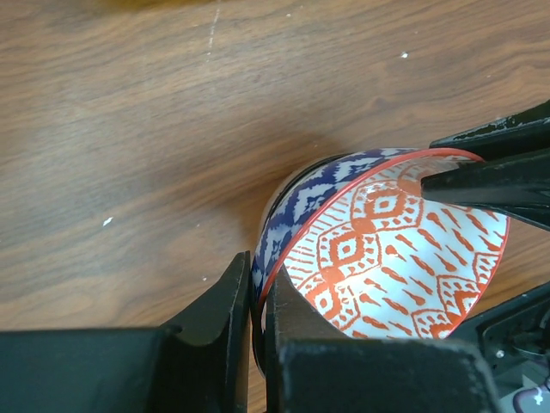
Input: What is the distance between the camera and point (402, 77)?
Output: 28.7 centimetres
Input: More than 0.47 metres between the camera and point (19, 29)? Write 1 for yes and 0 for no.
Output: 0
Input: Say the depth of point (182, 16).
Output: 23.5 centimetres
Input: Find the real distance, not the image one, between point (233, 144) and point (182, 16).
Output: 9.5 centimetres
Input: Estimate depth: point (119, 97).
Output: 23.7 centimetres
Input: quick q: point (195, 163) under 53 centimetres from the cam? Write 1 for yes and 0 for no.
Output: 1
